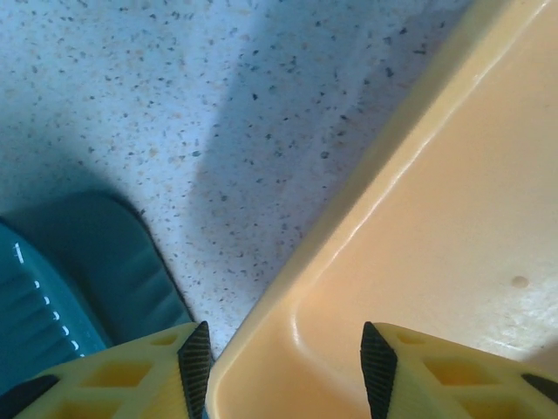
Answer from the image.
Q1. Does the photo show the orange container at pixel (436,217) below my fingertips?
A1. no

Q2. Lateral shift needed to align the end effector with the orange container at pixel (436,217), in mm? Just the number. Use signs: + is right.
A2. 63

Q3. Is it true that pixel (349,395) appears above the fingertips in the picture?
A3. no

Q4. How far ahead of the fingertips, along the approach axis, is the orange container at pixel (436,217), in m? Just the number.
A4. 0.058

